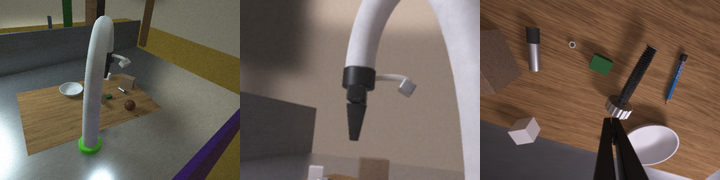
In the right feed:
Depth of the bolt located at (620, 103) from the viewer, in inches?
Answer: 9.0 in
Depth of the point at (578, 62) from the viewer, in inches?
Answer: 9.0 in
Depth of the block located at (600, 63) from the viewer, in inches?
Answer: 8.3 in
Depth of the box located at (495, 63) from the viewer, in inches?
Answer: 7.3 in
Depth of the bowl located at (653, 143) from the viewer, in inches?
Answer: 12.5 in
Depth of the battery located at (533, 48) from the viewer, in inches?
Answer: 7.9 in
